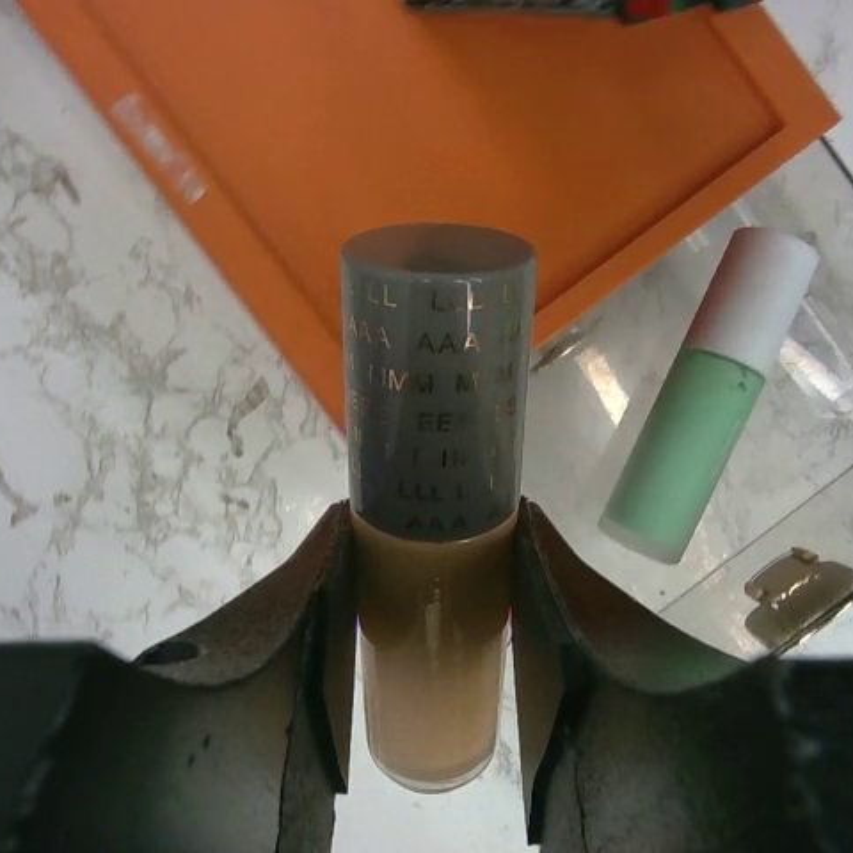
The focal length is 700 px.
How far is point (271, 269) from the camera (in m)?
0.190
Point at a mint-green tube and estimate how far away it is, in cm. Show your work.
Pixel: (701, 409)
Endpoints: (635, 550), (726, 357)
Size in the image = √((726 − 635)² + (550 − 357)²) = 213 px
Physical size ≈ 7.2 cm
Depth = focal length × physical size / size in the image = 700 × 7.2 / 213 = 23.7 cm
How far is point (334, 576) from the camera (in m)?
0.103
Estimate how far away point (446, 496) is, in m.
0.115
